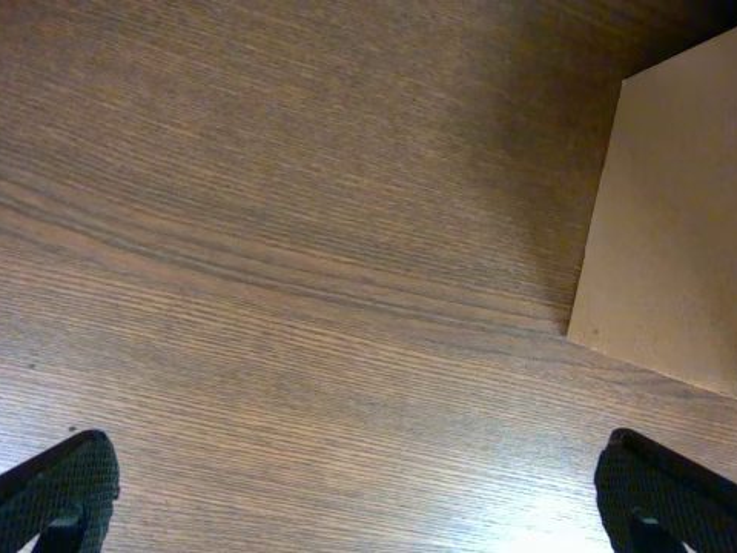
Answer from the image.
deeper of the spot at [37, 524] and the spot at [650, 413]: The spot at [650, 413].
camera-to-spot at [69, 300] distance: 22 cm.
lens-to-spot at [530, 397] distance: 26 cm.
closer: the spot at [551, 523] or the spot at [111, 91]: The spot at [111, 91].
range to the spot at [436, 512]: 25 cm.
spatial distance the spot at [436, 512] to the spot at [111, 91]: 25 cm.
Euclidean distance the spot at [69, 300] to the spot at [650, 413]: 29 cm.
